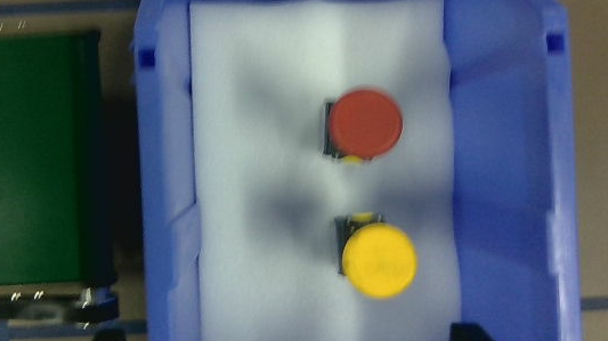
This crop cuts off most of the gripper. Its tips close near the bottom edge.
Which way should I jog the tool to line it up with the red button @ (365,119), left or right? Answer in JSON.
Answer: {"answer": "right"}
Could you estimate how far the blue bin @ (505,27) is from the camera? (Unit: mm) Answer in JSON.
Answer: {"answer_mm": 282}
sideways + vertical offset from gripper axis to the blue bin
(Unit: mm) Answer in JSON. Positive means left and up.
Answer: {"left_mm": -127, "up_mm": 107}
How far away from the fingertips is the yellow button @ (378,256)? (Unit: mm) Answer in JSON.
Answer: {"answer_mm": 127}
